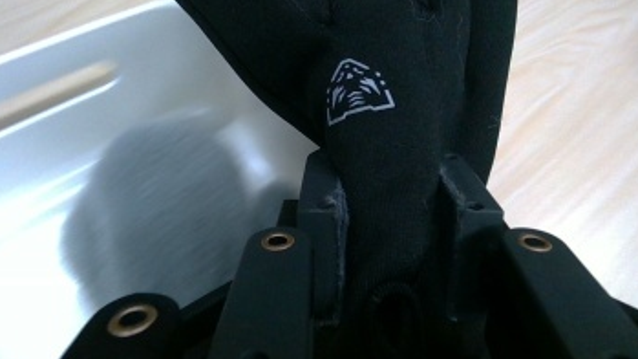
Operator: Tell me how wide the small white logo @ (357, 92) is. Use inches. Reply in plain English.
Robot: Looks like 0.6 inches.
